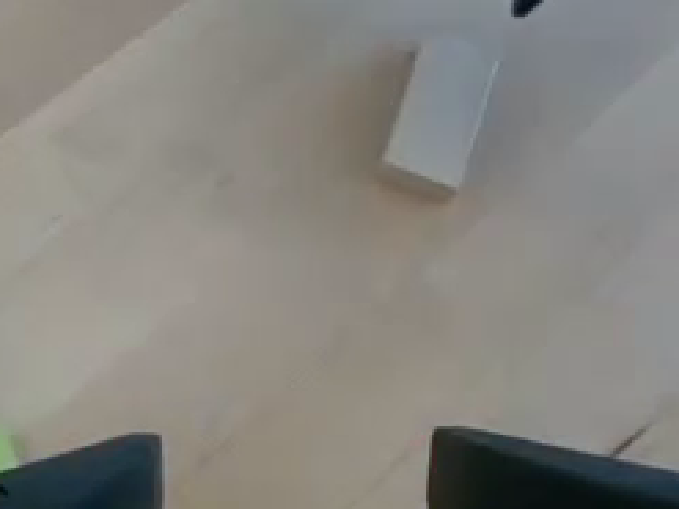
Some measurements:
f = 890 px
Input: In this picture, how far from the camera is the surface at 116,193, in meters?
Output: 0.327 meters
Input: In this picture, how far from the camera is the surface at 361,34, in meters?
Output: 0.369 meters
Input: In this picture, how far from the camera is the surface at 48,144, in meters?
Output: 0.326 meters
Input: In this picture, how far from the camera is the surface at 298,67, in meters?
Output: 0.359 meters
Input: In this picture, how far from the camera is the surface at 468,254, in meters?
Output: 0.354 meters
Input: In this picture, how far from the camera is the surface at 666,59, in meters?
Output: 0.399 meters
